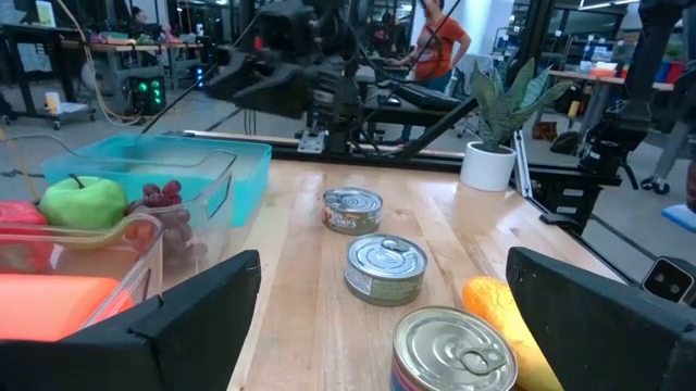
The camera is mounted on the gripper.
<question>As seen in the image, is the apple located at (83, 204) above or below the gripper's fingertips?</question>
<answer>Above.</answer>
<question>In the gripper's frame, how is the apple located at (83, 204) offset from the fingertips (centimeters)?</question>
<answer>Left 28.5 centimeters, down 7.1 centimeters and forward 23.6 centimeters.</answer>
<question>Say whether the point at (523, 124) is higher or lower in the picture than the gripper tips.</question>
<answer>Higher.</answer>
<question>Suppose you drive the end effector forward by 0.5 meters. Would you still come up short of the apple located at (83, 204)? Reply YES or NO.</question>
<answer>NO.</answer>
